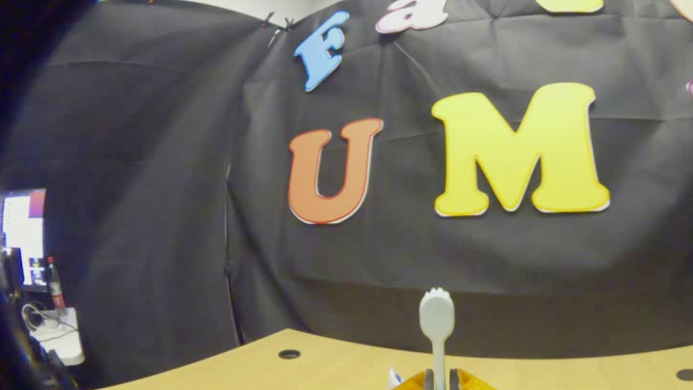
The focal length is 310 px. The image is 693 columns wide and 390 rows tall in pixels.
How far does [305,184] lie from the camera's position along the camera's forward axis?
2.920 ft

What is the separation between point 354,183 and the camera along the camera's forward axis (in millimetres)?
783

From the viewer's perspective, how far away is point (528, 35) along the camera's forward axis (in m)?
0.581

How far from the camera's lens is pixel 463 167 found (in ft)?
2.010

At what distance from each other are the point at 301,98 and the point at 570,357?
1.155 meters

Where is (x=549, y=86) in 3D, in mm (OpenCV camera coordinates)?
(408, -290, 517)

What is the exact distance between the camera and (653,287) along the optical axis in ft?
1.028

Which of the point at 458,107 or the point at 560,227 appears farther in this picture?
the point at 458,107

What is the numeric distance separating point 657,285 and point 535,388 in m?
0.328

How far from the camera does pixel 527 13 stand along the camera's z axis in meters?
0.594

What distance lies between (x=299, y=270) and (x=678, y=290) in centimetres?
92.3

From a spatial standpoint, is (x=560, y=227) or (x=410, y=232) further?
(x=410, y=232)

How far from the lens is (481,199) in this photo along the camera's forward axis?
0.573 m

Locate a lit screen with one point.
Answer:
[23, 232]

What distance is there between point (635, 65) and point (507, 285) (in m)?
0.652

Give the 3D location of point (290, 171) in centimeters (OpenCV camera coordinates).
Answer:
(-18.3, -8.7, 96.2)

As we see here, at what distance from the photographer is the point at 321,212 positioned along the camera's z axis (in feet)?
2.724

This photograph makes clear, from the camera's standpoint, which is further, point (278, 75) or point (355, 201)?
point (278, 75)
